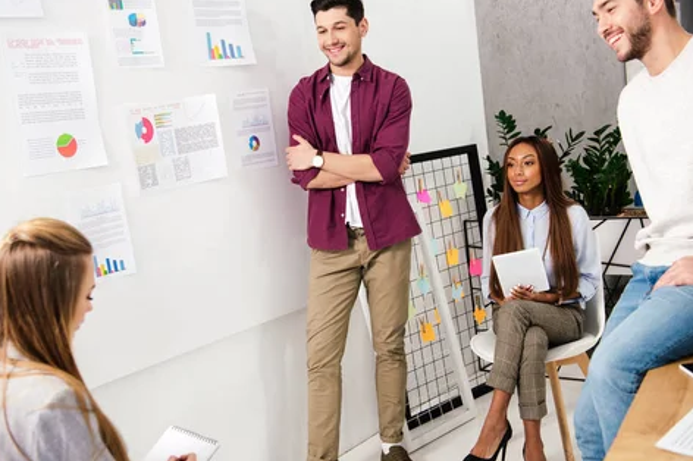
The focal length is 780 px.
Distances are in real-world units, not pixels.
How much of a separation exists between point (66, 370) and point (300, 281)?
160cm

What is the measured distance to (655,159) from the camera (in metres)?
1.99

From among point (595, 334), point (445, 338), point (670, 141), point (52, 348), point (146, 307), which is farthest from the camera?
point (445, 338)

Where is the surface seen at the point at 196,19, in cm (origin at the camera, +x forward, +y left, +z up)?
(256, 50, 69)

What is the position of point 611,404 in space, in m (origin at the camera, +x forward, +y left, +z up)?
(1.82, -0.61, -0.40)

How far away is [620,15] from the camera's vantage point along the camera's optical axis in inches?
78.3

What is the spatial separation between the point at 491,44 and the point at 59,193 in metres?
2.76

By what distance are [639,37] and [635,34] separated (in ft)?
0.04

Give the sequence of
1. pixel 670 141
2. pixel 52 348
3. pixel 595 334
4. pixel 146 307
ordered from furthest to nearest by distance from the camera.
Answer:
pixel 595 334 > pixel 146 307 > pixel 670 141 > pixel 52 348

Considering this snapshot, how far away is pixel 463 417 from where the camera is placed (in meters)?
3.34

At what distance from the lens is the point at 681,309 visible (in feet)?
5.83

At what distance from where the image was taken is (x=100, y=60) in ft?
7.55

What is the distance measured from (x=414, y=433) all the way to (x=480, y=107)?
1587 millimetres

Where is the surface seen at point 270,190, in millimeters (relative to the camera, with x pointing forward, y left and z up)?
(2830, 276, 147)

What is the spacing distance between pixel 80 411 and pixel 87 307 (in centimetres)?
24

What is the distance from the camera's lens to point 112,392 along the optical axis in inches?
92.9

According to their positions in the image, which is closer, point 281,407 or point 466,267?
point 281,407

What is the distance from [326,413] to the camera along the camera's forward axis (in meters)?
2.80

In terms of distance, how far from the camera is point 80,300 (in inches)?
56.5

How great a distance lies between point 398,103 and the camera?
275cm

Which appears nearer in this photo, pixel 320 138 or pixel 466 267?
pixel 320 138

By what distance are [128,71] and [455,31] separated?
5.82ft

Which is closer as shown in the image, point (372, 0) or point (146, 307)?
point (146, 307)
